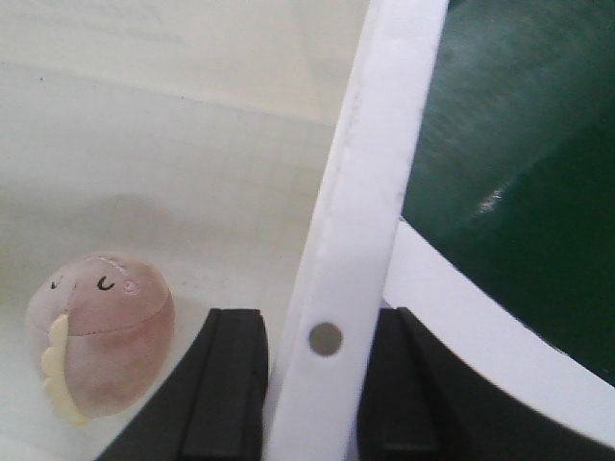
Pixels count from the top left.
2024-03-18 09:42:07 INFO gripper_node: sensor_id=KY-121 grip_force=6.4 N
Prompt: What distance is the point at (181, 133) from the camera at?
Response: 358 millimetres

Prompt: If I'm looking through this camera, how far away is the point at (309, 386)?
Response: 79 millimetres

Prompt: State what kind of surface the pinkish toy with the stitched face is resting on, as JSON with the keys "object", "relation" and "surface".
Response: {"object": "pinkish toy", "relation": "on", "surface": "pale off-white surface"}

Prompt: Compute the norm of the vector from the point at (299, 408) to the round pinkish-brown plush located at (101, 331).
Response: 201 millimetres

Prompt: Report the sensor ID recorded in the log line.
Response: The sensor ID in the log line is KY-121.

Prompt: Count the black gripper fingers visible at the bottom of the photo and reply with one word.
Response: Two

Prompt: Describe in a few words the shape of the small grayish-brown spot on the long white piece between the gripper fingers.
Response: Round, like a small circle

